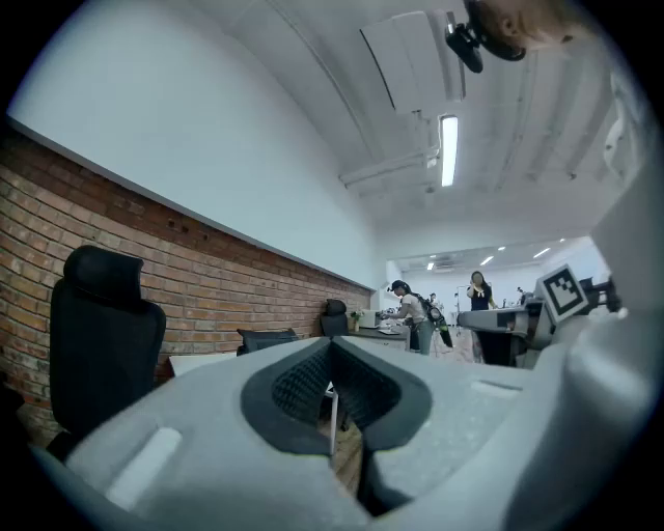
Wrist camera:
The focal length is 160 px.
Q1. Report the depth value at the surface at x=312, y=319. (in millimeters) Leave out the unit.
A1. 1468

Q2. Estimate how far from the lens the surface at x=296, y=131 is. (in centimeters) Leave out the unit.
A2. 125.3

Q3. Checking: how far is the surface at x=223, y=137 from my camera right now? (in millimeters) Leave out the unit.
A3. 651

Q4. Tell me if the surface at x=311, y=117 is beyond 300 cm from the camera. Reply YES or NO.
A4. NO

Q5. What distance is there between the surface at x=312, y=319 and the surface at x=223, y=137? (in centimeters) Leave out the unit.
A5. 158.3

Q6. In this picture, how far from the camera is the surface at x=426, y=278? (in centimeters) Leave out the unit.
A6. 510.3

